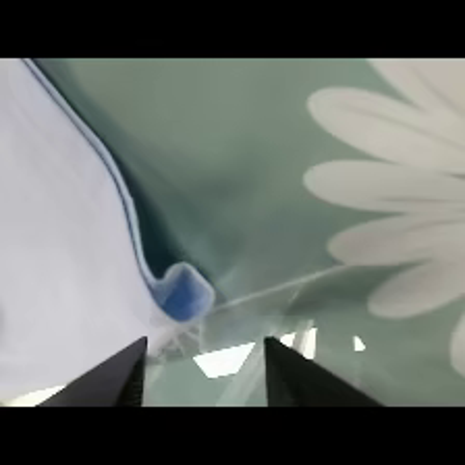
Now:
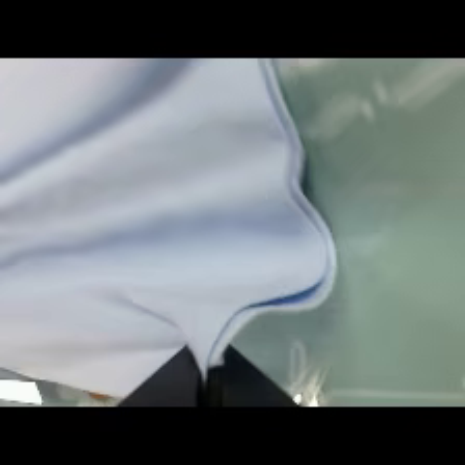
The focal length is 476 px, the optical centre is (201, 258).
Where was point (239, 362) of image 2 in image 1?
on the gripper
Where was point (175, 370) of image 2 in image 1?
on the gripper
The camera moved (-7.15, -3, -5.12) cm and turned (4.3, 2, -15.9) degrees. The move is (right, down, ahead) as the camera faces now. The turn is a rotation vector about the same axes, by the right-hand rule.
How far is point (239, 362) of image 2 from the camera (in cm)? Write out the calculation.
Same point in image 1: it moves with the camera, so can't triangulate
Depth by eye ≈ 16.6 cm
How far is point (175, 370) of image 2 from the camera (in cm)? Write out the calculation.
Same point in image 1: it moves with the camera, so can't triangulate
Depth by eye ≈ 15.7 cm
